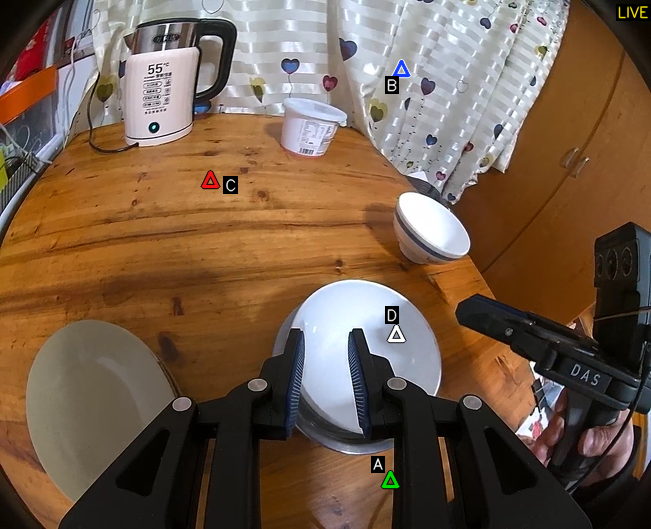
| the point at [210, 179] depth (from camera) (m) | 0.307 |
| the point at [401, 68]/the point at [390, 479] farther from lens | point at [401, 68] |
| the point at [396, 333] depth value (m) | 0.180 |
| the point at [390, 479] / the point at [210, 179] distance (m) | 0.403 |
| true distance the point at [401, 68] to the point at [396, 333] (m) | 0.688 |
